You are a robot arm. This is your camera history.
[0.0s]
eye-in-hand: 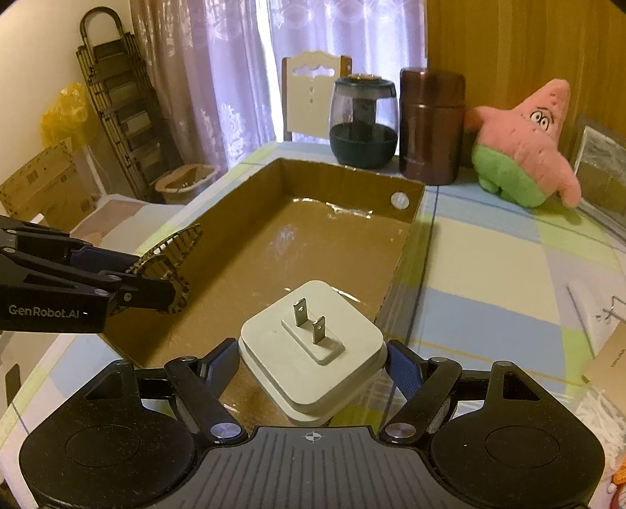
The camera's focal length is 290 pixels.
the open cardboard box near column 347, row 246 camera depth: 36 cm
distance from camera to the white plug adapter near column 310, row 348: 12 cm
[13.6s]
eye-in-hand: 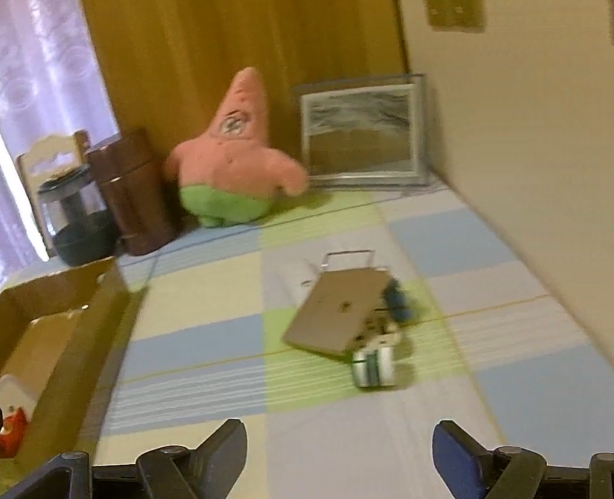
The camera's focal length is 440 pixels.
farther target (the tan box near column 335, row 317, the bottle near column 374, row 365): The tan box
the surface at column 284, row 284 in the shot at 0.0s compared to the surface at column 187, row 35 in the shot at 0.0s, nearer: The surface at column 284, row 284 in the shot at 0.0s
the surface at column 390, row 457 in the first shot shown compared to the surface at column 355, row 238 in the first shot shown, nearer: The surface at column 390, row 457 in the first shot shown
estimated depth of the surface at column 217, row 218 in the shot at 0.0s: 34 cm
